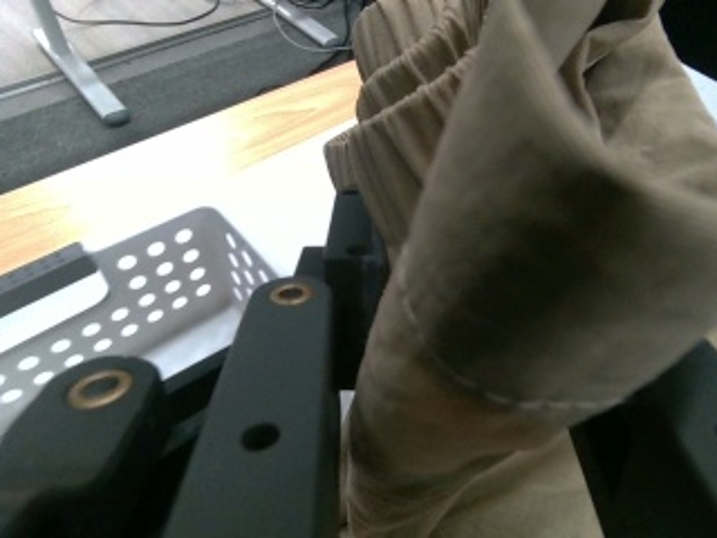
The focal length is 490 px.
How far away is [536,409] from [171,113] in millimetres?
1574

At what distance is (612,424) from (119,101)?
5.405ft

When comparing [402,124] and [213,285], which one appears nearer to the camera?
[402,124]

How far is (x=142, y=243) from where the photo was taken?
0.25 m

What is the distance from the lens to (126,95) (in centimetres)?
148.4

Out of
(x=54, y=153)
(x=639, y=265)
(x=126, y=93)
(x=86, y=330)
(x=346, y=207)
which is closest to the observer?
(x=639, y=265)

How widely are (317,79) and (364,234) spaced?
461 mm

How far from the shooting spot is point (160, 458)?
0.217 ft

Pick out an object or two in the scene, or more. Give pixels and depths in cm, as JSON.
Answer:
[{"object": "white perforated plastic basket", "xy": [95, 297], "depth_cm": 25.5}]

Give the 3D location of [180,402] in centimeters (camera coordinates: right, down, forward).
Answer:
(-2.8, 2.1, 7.9)

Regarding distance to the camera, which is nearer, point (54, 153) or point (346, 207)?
point (346, 207)

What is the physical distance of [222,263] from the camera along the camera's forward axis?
11.23 inches

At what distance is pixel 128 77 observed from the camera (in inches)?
60.67

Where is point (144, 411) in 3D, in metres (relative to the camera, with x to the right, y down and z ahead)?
(-0.026, 0.017, 0.062)

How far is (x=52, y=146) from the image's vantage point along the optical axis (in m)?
1.33

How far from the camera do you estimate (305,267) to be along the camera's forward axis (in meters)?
0.10

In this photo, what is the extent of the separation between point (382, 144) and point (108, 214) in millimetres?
344

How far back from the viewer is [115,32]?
5.536 feet
